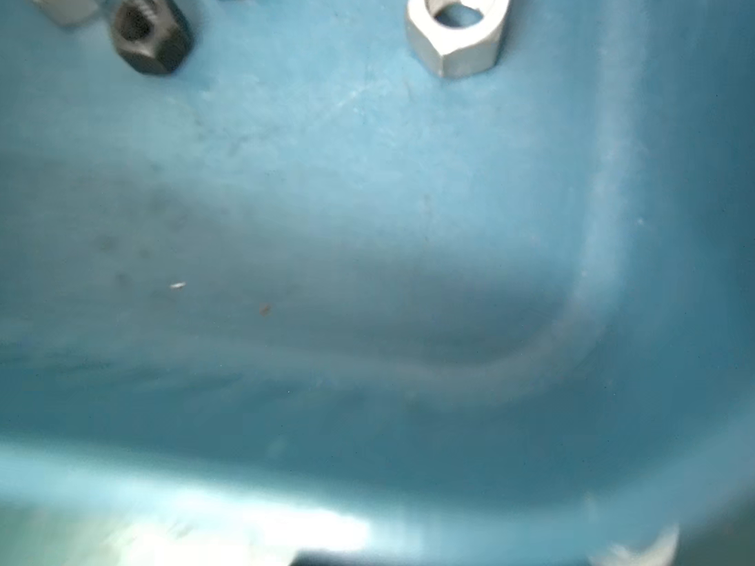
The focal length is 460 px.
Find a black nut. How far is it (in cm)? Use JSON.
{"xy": [147, 30], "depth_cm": 13.1}
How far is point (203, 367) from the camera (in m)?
0.122
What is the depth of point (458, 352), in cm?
11.5
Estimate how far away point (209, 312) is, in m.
0.124
